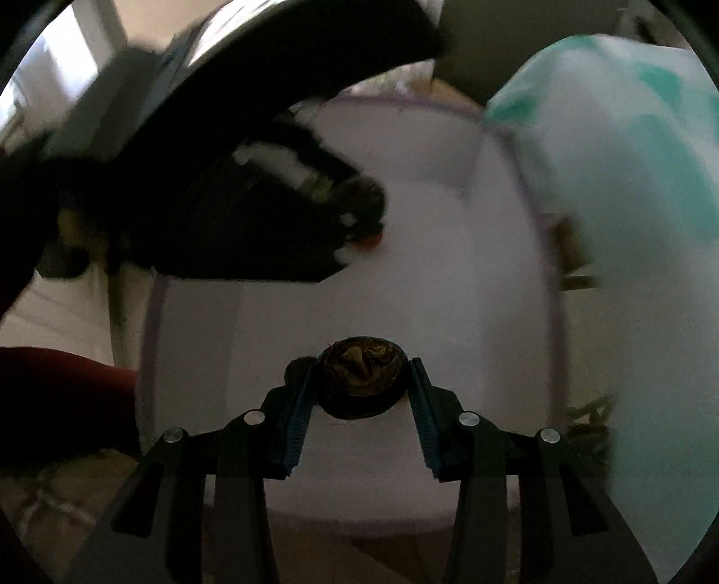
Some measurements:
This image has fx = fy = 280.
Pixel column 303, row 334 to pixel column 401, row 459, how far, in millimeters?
Estimated: 150 mm.
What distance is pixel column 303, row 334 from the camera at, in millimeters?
Looks like 264 mm.
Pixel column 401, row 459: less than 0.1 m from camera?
No
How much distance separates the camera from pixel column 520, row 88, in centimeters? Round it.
Looks like 12 cm.
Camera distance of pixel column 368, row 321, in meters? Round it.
Pixel column 368, row 321 sits about 0.27 m away.
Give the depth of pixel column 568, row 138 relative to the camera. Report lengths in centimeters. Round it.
The camera is 10 cm from pixel column 568, row 138.
